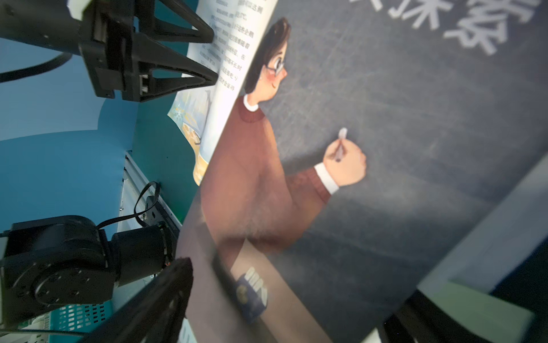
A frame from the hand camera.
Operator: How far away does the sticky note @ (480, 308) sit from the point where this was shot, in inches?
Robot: 3.4
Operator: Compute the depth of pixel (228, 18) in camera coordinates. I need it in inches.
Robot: 7.2
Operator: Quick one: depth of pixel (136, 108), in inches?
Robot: 18.3
